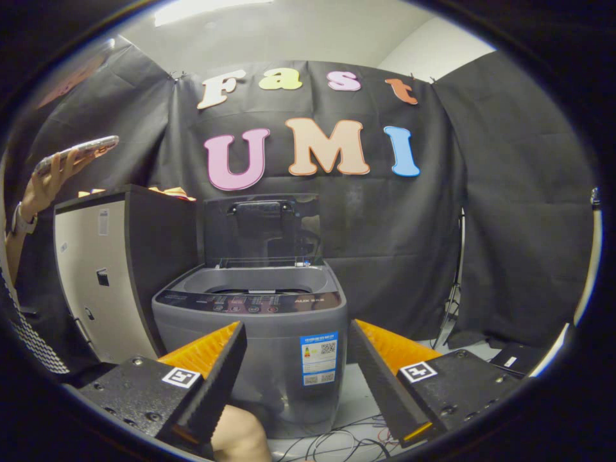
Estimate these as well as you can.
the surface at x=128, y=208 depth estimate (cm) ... 27.5
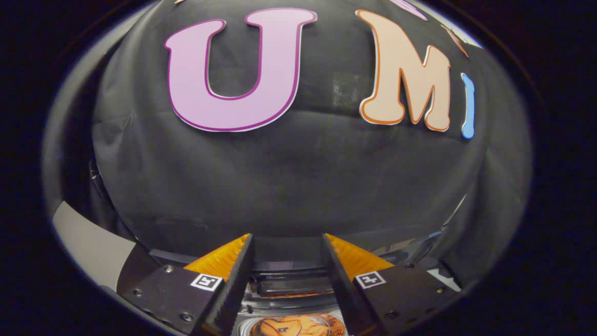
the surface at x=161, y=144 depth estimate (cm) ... 28.4
